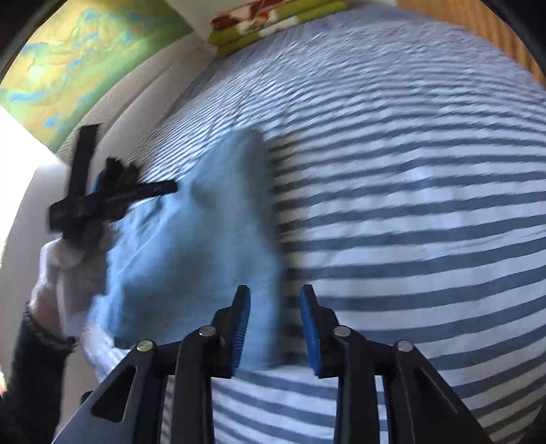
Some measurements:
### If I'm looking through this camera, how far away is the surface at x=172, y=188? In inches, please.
9.5in

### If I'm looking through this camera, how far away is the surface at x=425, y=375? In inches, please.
1.8in

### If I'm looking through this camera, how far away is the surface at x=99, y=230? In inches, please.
7.3in

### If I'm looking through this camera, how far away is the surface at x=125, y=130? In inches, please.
29.8in

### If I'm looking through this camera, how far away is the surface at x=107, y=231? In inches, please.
7.8in

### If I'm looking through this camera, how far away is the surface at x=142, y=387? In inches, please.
1.7in

